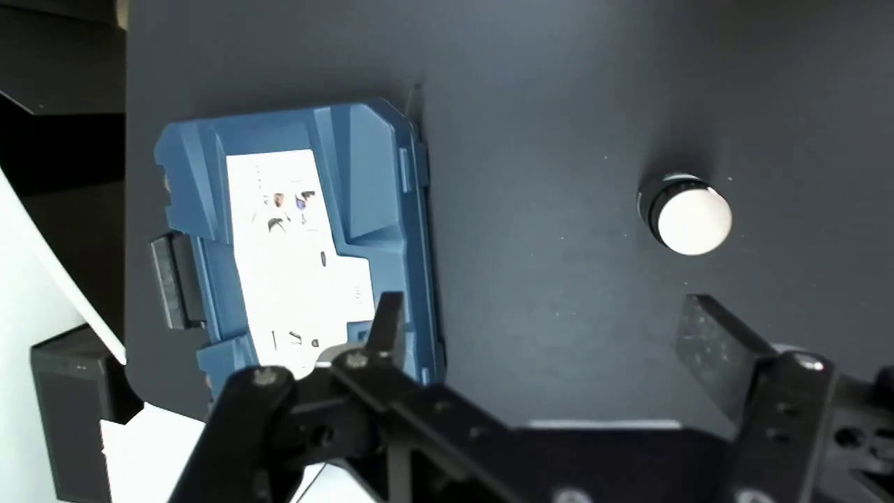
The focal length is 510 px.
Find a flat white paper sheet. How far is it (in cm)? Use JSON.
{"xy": [293, 258], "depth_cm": 53.8}
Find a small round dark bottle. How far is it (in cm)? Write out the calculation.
Location: (686, 215)
Endpoints: (657, 240), (708, 183)
Size in pixels = √((708 − 657)² + (240 − 183)²) = 76 px
Physical size ≈ 6.0 cm
Distance = focal length × physical size / size in pixels = 510 × 6.0 / 76 = 40.3 cm
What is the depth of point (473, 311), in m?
0.61
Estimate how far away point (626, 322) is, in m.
0.57
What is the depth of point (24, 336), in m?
1.19
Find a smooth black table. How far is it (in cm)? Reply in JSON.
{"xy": [530, 174], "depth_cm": 55.0}
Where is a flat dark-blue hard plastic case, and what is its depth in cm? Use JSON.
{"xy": [359, 209], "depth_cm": 50.4}
